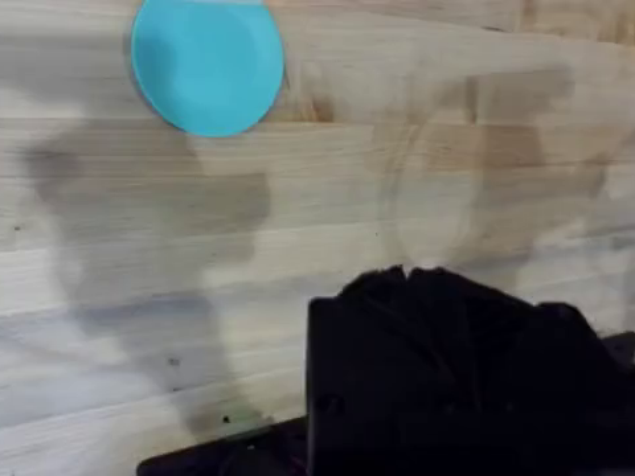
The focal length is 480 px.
Tell me how far into the scene the spot at pixel <435, 245> sits, measured from the camera. I need it in millimeters. A rough figure will do. Format: JSON
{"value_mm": 511}
Tell me how far into the scene the spot at pixel <479, 120> sits, measured from the camera. I need it in millimeters. A rough figure will do. Format: JSON
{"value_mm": 499}
Tell me how far into the scene the spot at pixel <226, 128> sits, measured from the camera. I need it in millimeters. A rough figure will do. Format: JSON
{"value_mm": 376}
Tell me how far into the scene the spot at pixel <615, 304> sits, measured from the camera. I need it in millimeters. A rough figure will do. Format: JSON
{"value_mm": 687}
Tell me how far into the scene the spot at pixel <369, 192> sits, measured from the camera. I need it in millimeters. A rough figure will do. Format: JSON
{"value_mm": 458}
Tell me how far into the scene the spot at pixel <371, 143> sits, measured from the camera. I need it in millimeters. A rough figure will do. Format: JSON
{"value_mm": 446}
How far would I have to move to get from the spot at pixel <371, 143> to the spot at pixel <479, 120> in a straight line? I need it in millimeters. A rough figure will do. Format: JSON
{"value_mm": 131}
